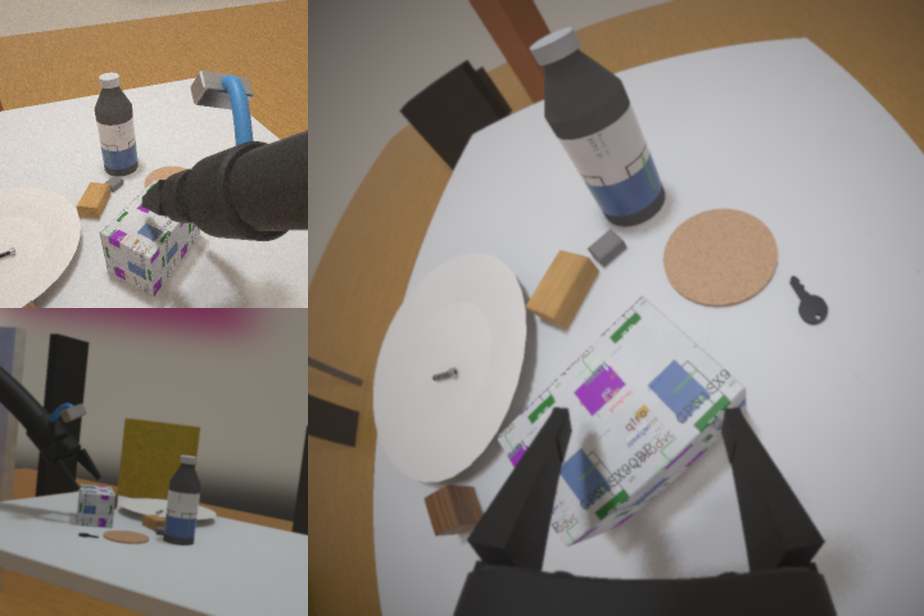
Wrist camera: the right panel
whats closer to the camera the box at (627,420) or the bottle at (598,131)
Should be the box.
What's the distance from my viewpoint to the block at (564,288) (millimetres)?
The block at (564,288) sits about 252 mm away.
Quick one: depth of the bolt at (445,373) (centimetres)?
I'd estimate 28.0 cm.
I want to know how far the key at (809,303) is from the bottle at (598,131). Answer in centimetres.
About 18.1 cm.
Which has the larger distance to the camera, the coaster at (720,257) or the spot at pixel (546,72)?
The coaster at (720,257) is deeper.
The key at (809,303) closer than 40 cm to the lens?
yes
